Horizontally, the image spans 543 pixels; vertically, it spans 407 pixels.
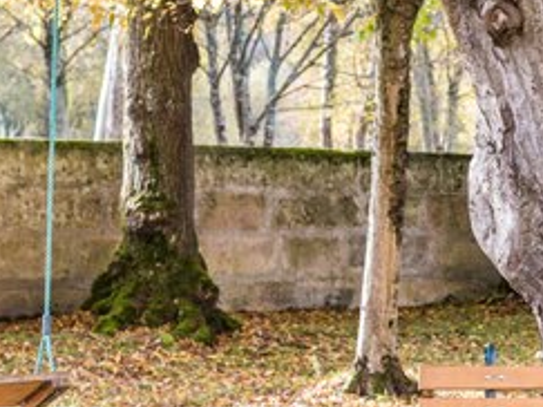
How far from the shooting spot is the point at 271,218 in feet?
56.7

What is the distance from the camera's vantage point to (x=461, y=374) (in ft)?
18.7

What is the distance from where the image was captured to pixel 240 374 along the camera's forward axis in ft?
43.9

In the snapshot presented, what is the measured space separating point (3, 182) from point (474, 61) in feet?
32.1

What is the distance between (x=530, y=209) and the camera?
21.8 feet

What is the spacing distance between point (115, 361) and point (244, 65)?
1454cm

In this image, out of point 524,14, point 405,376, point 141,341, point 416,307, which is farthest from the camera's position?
point 416,307

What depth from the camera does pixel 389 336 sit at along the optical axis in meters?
12.1

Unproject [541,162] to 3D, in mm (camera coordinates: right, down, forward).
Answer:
(1124, -174, 6591)

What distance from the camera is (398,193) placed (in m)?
11.8

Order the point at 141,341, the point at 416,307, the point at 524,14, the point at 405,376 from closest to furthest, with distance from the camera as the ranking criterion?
the point at 524,14 → the point at 405,376 → the point at 141,341 → the point at 416,307

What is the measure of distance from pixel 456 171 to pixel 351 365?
19.6ft

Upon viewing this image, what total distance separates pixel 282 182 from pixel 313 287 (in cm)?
120

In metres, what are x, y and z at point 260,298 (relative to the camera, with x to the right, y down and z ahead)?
(-0.12, 1.02, 17.17)

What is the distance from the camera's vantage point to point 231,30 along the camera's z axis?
1113 inches

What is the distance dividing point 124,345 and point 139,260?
1.26 metres

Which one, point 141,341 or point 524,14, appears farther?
point 141,341

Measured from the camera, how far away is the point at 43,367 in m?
13.4

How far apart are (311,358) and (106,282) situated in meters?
2.39

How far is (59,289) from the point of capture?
1621 centimetres

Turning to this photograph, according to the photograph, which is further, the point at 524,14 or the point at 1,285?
the point at 1,285

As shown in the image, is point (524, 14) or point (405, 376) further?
point (405, 376)

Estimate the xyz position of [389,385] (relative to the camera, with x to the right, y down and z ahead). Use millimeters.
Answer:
(899, 1385, 12054)
